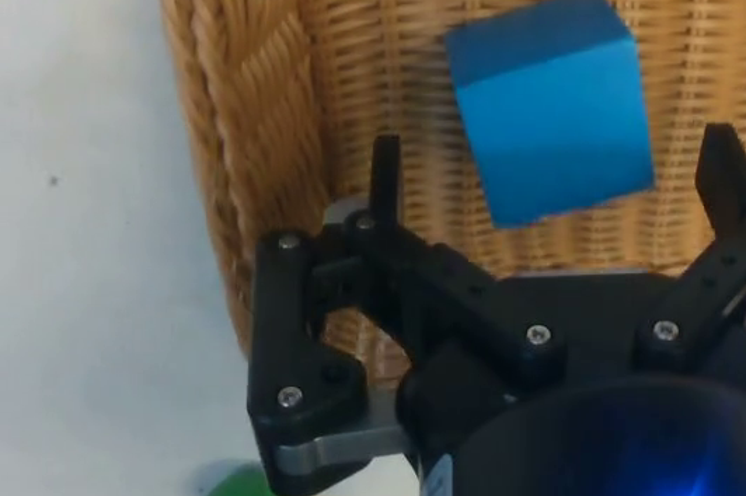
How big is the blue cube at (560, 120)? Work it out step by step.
Real size ≈ 6.5 cm
Edge pixels: (527, 8), (586, 206)
Size in pixels = √((586 - 527)² + (206 - 8)²) = 207 px
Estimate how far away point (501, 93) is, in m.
0.232
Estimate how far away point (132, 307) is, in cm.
35.7
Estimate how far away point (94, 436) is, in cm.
40.4
